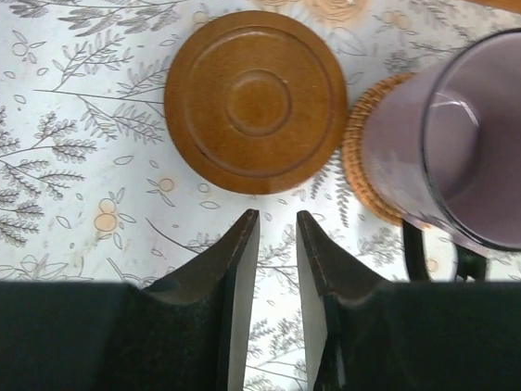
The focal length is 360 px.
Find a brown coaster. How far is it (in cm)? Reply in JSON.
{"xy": [257, 92], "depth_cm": 21.7}
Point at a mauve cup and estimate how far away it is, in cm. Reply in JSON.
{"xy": [471, 149], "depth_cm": 22.2}
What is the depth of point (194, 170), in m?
0.208
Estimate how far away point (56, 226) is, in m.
0.211
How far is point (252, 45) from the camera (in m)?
0.214
